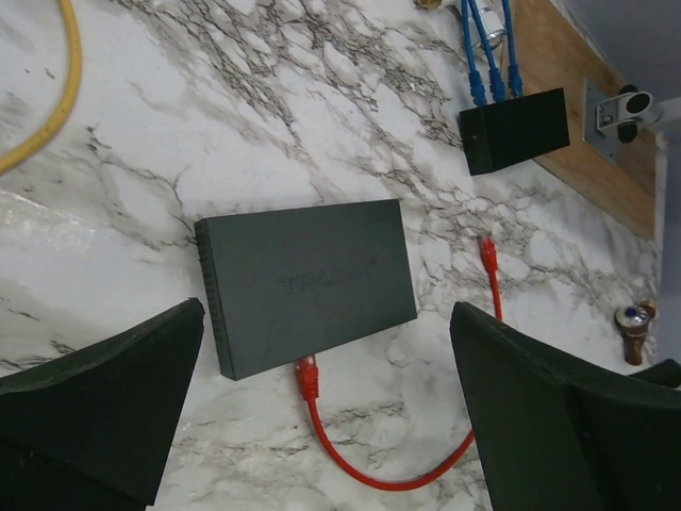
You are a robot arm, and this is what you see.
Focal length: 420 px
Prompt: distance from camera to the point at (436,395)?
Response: 38.3 centimetres

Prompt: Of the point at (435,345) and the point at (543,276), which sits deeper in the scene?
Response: the point at (543,276)

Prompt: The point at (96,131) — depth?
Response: 23.6 centimetres

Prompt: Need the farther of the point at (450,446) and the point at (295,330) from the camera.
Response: the point at (450,446)

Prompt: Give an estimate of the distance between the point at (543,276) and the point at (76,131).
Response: 48.9 centimetres

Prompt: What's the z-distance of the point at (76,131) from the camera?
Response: 23.0 centimetres

